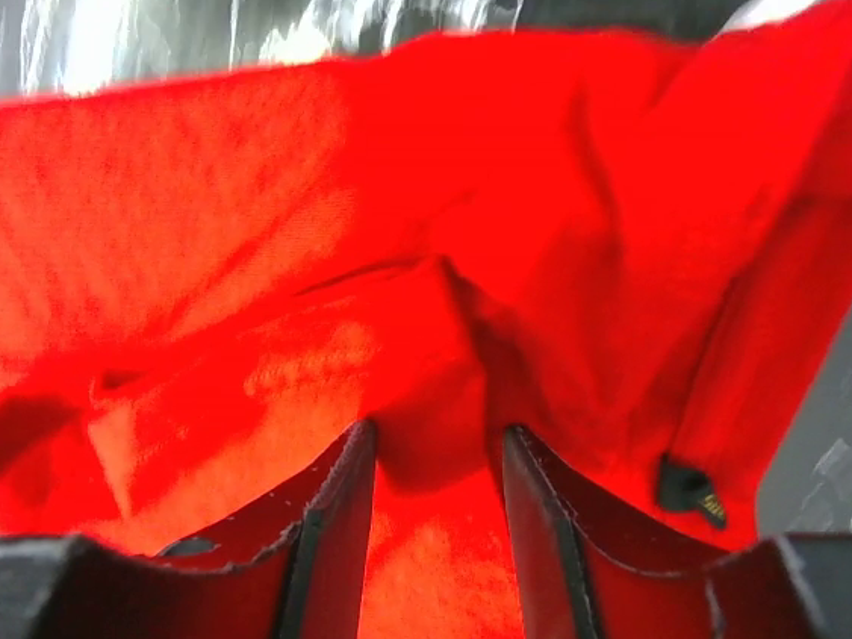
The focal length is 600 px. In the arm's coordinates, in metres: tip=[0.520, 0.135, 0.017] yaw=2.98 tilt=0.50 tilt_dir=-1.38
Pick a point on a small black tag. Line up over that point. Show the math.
Small black tag: at (687, 491)
Spot straight below the gripper: (437, 433)
Offset right in the image ≈ 0.060 m
Offset up in the image ≈ -0.006 m
Image right, in the arm's axes = (cos(yaw), sin(yaw)) = (cos(2.98), sin(2.98)) = (-0.987, 0.161)
Image up, in the arm's axes = (-sin(yaw), cos(yaw)) = (-0.161, -0.987)
Move = offset right × image right + offset up × image up = 0.060 × (-0.987, 0.161) + (-0.006) × (-0.161, -0.987) = (-0.058, 0.016) m
Goal = tip + move = (0.520, 0.135) + (-0.058, 0.016) = (0.462, 0.151) m
Distance to move = √((-0.058)² + 0.016²) = 0.060 m
Already lined up (within 0.02 m)? 0.060 ≥ 0.02, so no
